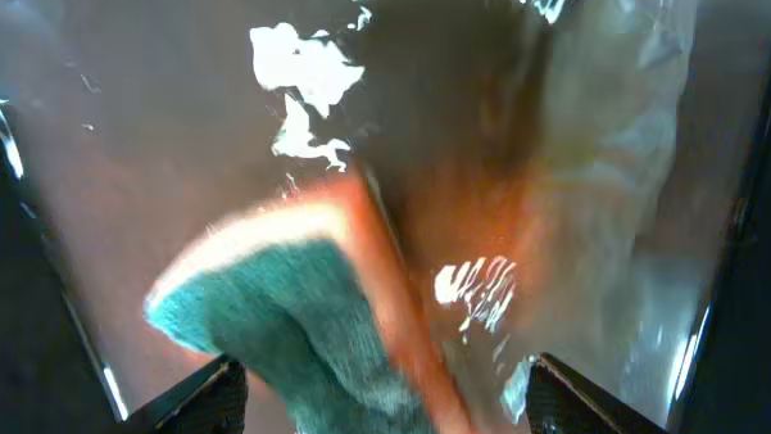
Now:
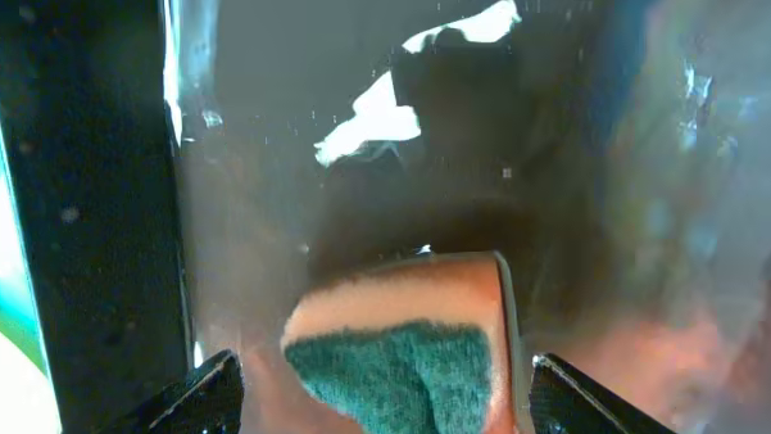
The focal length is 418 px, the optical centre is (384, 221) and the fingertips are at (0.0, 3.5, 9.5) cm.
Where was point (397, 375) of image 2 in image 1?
[256, 309]
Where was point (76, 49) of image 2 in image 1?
out of view
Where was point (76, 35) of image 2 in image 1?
out of view
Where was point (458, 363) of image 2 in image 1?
[311, 280]
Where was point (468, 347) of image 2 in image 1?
[319, 259]
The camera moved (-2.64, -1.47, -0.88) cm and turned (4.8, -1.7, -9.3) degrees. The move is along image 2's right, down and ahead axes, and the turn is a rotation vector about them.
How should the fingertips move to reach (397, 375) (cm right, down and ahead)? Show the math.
Match in image 1: (256, 309)
Lens distortion: small
With the camera's turn undone = (256, 309) rotated by (-4.8, 1.7, 9.3) degrees = (252, 324)
Disparity in x = 252 - 397 = -145 px
Pixels from centre = 252 - 384 = -132 px
Depth = (focal length * move right - pixels from centre * move ahead) / disparity = (418 * (-2.64) - (-132) * (-0.88)) / (-145) = (-1103.52 - 116.16) / (-145) = -1219.68 / (-145) = 8.4 cm
Right of the camera = (x - centre x) * depth / focal length = (397 - 384) * 8.4 / 418 = 0.3 cm
Down from the camera = (y - centre y) * depth / focal length = (375 - 221) * 8.4 / 418 = 3.1 cm
From the fingertips = (right, down, depth) - fingertips = (0.3, 3.1, 8.4) - (0.0, 3.5, 9.5) = (0.3, -0.4, -1.1) cm
Is that point where the fingertips would close? yes
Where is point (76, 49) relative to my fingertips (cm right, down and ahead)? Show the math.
Match in image 1: out of view, so can't triangulate
Estimated depth ~ 8.5 cm
Right of the camera = (x - centre x) * depth / focal length = (76 - 384) * 8.5 / 418 = -6.3 cm
Down from the camera = (y - centre y) * depth / focal length = (49 - 221) * 8.5 / 418 = -3.5 cm
From the fingertips = (right, down, depth) - fingertips = (-6.3, -3.5, 8.5) - (0.0, 3.5, 9.5) = (-6.3, -7.0, -1.0) cm
Is that point where the fingertips would close? no
